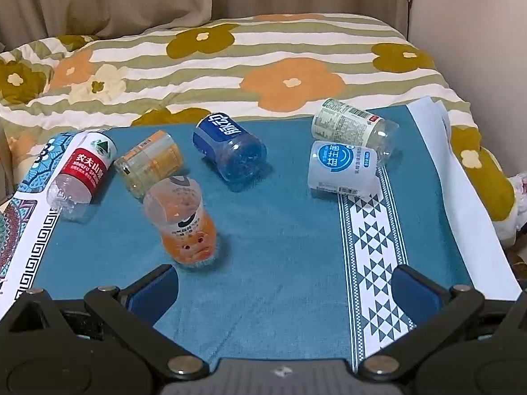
(1) In the robot's view, is the blue logo located at column 335, row 156 wider than 0.016 m?
Solution: Yes.
(2) Tell me if the teal cloth located at column 275, row 294 is up or down from the blue logo located at column 335, row 156 in this photo.
Solution: down
